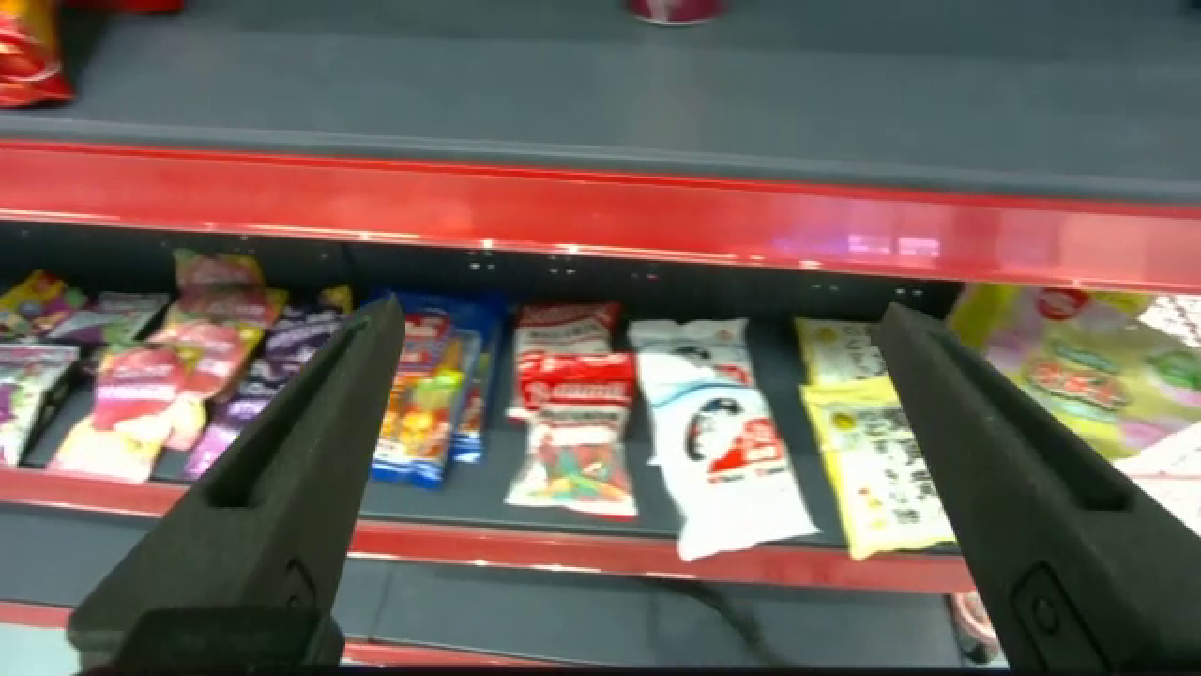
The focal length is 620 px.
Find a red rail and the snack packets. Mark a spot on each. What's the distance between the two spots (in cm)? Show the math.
Red rail: pixel (601, 198), depth ≈ 28.7 cm
Snack packets: pixel (562, 414), depth ≈ 64.6 cm
Gap in the image plane ≈ 14.0 cm
Depth gap = 64.6 - 28.7 = 35.9 cm
Distance = √(gap in the image plane² + depth gap²) = √(14.0² + 35.9²) = 38.5 cm
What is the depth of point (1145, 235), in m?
0.275
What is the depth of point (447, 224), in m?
0.298
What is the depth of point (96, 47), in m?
0.378
